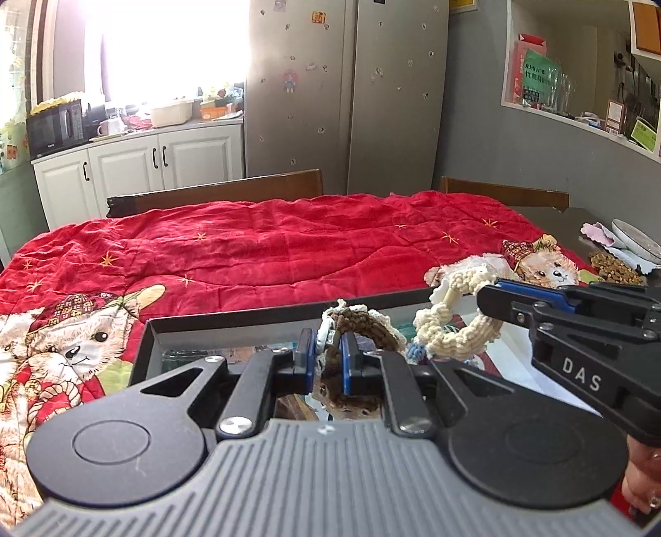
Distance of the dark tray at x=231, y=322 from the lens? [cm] 21.9 cm
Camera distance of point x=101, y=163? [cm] 127.2 cm
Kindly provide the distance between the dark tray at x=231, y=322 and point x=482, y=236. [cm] 37.1 cm
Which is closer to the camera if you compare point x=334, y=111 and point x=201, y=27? point x=334, y=111
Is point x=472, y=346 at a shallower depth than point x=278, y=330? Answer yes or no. yes
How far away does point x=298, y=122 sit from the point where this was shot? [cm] 116.6 cm
